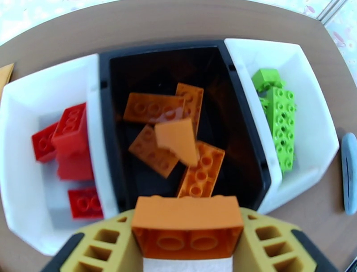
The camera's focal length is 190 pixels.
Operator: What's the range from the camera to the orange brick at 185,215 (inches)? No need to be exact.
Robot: 3 inches, roughly.
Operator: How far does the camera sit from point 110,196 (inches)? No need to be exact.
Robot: The camera is 4 inches from point 110,196.
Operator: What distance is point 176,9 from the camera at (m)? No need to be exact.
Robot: The depth is 0.27 meters.
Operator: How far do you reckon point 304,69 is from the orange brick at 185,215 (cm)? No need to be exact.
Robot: The distance is about 22 centimeters.
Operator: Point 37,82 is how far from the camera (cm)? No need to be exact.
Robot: 13 centimeters.
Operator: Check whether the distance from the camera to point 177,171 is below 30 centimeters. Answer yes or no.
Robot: yes
